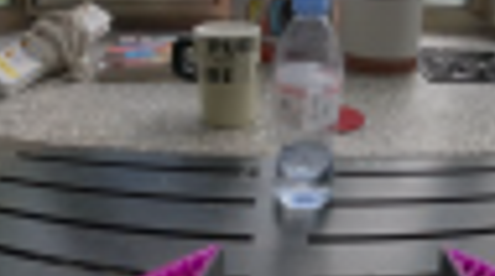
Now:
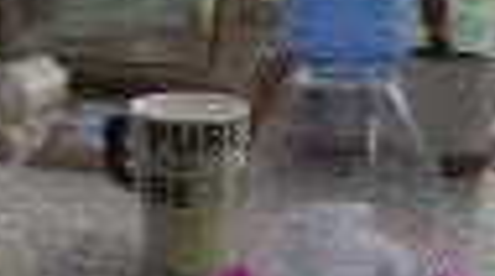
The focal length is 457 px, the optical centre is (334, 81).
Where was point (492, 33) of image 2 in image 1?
out of view
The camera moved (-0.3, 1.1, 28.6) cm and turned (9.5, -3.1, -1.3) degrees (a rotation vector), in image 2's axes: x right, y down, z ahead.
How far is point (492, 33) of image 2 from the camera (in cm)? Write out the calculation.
In image 1: out of view, so can't triangulate
Depth ~ 98.1 cm
